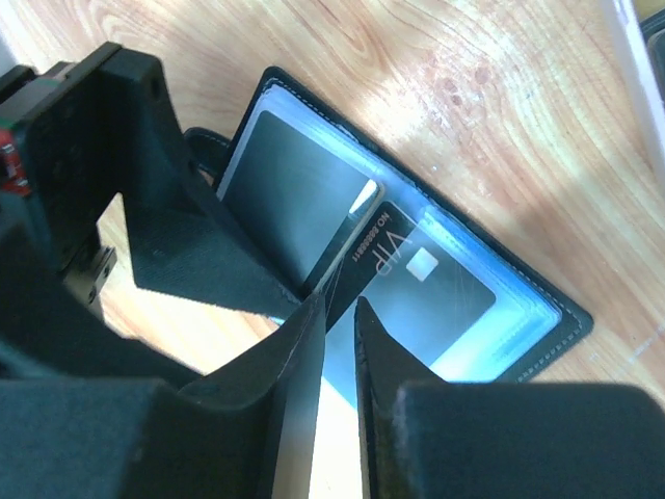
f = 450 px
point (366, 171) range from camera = 6.5 inches
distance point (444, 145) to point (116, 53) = 4.5 inches
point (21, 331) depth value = 3.7 inches
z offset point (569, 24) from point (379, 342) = 1.2 inches
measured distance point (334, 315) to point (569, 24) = 5.3 inches
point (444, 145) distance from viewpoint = 6.4 inches
